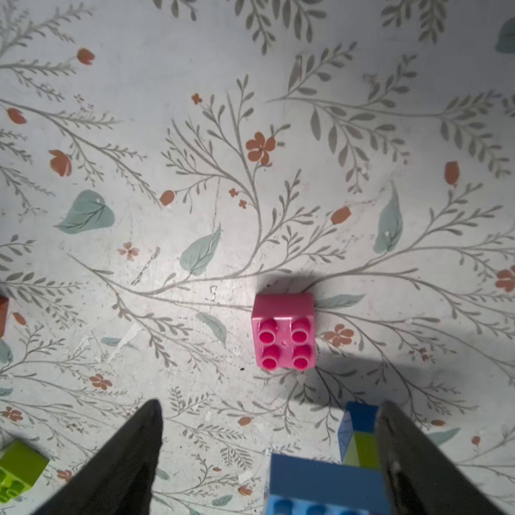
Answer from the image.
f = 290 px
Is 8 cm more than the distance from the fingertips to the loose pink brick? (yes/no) Yes
